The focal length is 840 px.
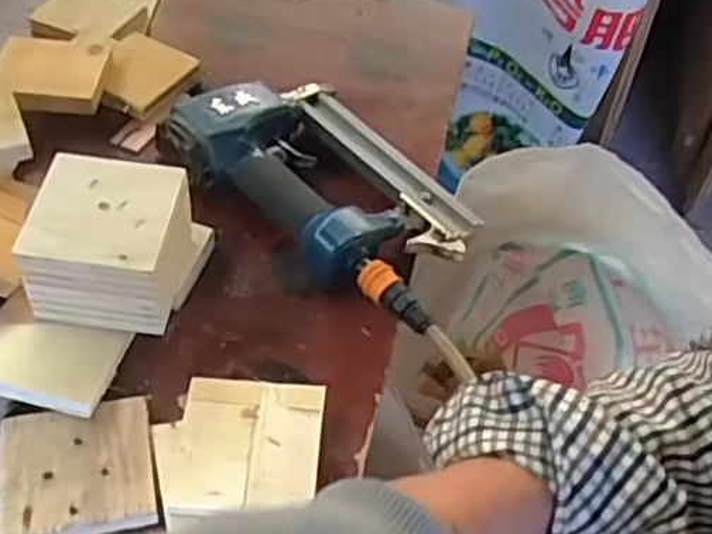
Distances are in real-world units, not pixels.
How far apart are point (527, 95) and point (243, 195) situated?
2.269ft

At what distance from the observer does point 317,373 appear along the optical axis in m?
0.595

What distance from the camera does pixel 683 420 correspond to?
1.184 feet

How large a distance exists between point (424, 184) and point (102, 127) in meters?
0.276

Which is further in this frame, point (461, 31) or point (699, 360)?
point (461, 31)

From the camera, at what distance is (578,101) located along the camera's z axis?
118.2cm

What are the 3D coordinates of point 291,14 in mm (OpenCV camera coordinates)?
(-65, -254, 848)

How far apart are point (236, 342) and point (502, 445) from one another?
29.9cm

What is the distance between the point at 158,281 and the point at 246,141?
6.38 inches

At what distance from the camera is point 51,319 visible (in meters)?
0.574

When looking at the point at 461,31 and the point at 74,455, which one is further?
the point at 461,31

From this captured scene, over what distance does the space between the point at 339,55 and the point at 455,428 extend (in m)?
0.515

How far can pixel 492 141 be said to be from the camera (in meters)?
1.319

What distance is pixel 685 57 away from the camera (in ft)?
5.406

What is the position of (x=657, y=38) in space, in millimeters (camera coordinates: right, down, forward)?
(572, -433, 1595)

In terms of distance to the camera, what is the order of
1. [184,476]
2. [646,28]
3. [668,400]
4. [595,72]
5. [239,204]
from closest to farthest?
[668,400] → [184,476] → [239,204] → [595,72] → [646,28]

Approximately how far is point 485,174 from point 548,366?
28.5 cm

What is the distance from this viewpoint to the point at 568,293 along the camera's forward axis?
0.828 m

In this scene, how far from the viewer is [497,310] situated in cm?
105.8

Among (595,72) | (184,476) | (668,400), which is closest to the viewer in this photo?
(668,400)

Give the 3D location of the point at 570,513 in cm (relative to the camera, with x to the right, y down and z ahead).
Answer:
(8.3, 9.6, 32.5)

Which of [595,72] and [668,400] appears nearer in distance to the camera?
[668,400]

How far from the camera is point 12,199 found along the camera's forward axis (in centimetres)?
62.1
